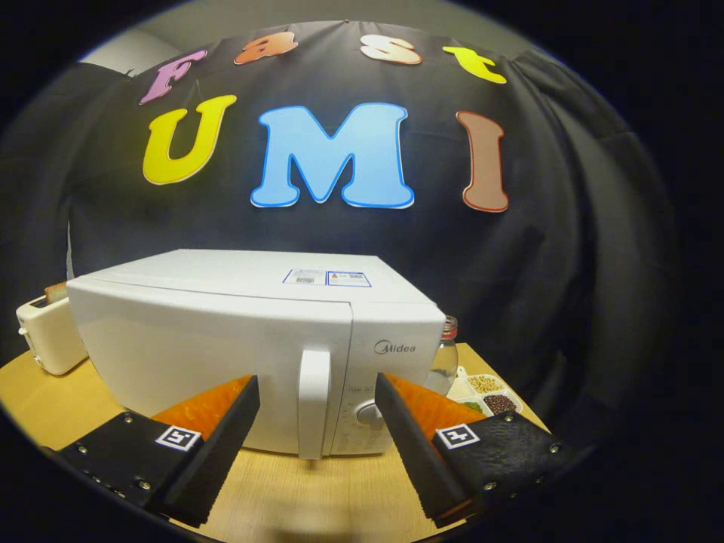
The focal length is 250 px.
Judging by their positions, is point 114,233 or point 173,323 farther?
point 114,233

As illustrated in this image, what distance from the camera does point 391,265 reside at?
20.77 inches

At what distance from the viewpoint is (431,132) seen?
18.76 inches

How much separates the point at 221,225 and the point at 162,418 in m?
0.541

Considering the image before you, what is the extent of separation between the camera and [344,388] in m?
0.174

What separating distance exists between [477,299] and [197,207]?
73.0 cm

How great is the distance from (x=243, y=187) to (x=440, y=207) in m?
0.444

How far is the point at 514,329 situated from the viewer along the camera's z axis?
55.0 cm

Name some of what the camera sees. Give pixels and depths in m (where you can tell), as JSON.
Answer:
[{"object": "divided tray", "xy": [485, 391], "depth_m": 0.354}, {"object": "clear bottle", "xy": [444, 355]}, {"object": "vertical door handle", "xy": [314, 403], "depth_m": 0.142}, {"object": "white microwave", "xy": [224, 339], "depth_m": 0.148}, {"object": "wooden desk", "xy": [50, 400]}, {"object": "white toaster", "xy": [50, 334]}]

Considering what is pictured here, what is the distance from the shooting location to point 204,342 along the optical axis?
0.481 feet

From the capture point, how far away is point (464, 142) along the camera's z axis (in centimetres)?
48.0

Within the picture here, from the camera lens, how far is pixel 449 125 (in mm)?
473

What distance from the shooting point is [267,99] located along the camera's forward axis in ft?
1.484

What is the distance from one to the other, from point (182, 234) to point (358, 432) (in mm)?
623

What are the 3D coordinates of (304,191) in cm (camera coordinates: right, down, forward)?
(-11.8, -20.0, 49.6)

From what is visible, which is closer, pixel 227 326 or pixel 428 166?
pixel 227 326

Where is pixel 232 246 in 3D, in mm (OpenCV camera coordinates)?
(-297, -69, 515)
